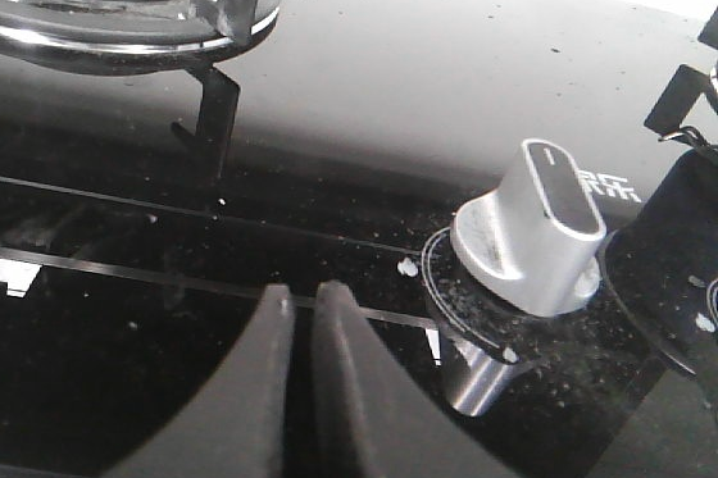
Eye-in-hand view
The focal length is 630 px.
Exercise: find the lateral displacement from the fingertips to the knob seen at (528, 237). In centimeters, please. No need to be exact.
Answer:
Right 6 cm
Teleop check — nudging the hand 2.4 cm forward, would it still be short of the knob seen at (528, 237)? Answer yes or no.
Answer:
Yes
